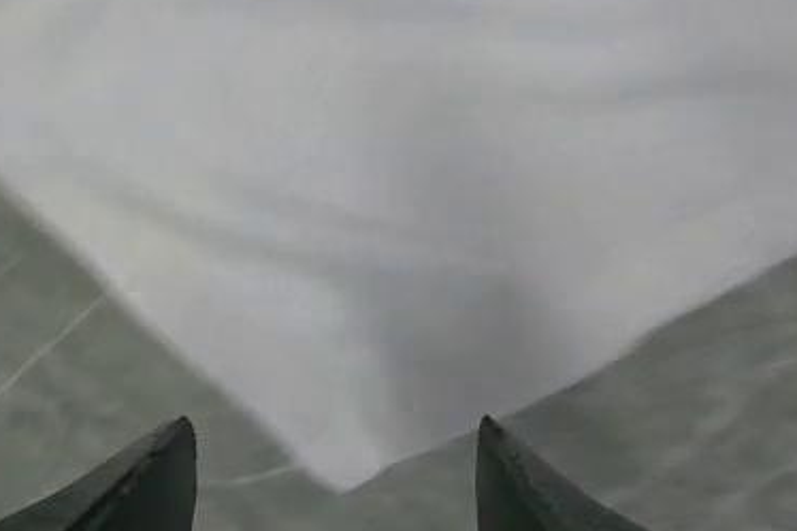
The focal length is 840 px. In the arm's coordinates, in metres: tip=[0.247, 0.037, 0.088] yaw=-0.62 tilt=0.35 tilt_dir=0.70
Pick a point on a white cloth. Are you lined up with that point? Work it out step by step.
White cloth: at (410, 118)
Where the gripper would land: (316, 241)
Offset right in the image ≈ 0.024 m
Offset up in the image ≈ 0.032 m
Image right, in the arm's axes = (cos(yaw), sin(yaw)) = (cos(-0.62), sin(-0.62)) = (0.814, -0.581)
Image up, in the arm's axes = (-sin(yaw), cos(yaw)) = (0.581, 0.814)
Move = offset right × image right + offset up × image up = 0.024 × (0.814, -0.581) + 0.032 × (0.581, 0.814) = (0.038, 0.012) m
Target = tip + move = (0.247, 0.037) + (0.038, 0.012) = (0.285, 0.049) m
Length of the move = √(0.038² + 0.012²) = 0.040 m
Lined up (within 0.02 m)? 0.040 ≥ 0.02, so no
